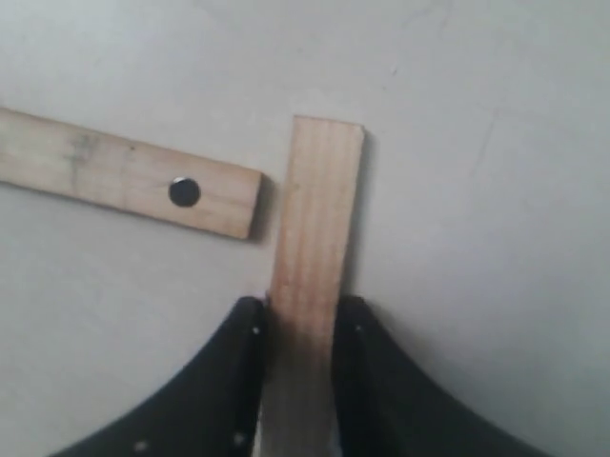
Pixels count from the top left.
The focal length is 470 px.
Prompt: depth from camera for the spot at pixel [338, 178]
Round it.
Response: Around 12 centimetres

Prompt: What depth would a depth sensor at the camera report for the spot at pixel [411, 80]? Round it.
Response: Around 12 centimetres

Prompt: How far off is the spot at pixel [411, 80] from the spot at pixel [215, 393]? Round it.
Response: Around 9 centimetres

